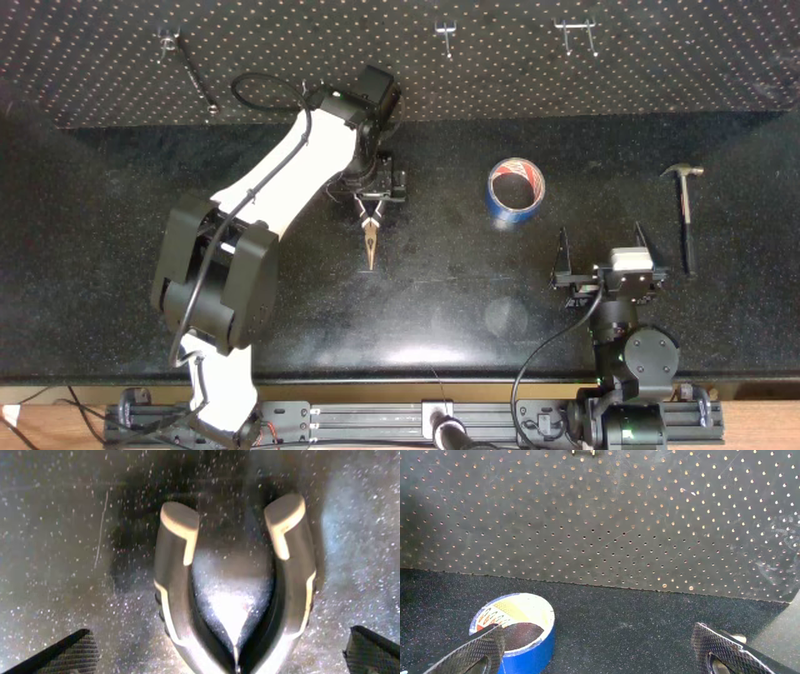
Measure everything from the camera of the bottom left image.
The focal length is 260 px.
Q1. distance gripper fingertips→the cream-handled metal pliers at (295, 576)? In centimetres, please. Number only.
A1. 3.8

